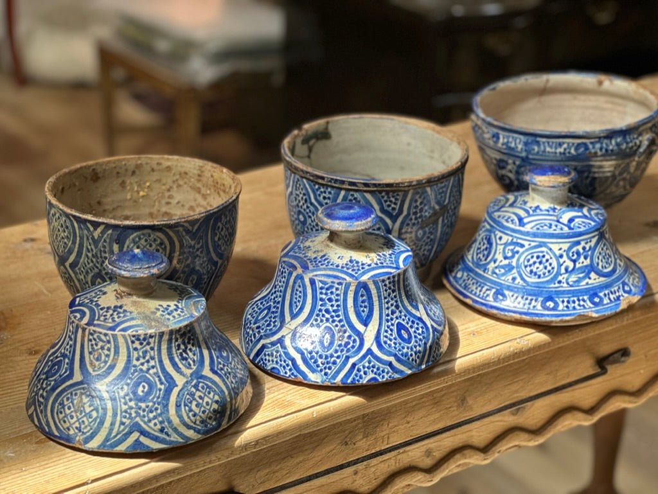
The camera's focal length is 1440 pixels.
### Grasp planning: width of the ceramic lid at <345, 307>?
Maybe 0.2 metres.

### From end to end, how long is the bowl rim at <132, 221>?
0.2 metres.

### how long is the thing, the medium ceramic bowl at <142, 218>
Estimated 0.2 metres.

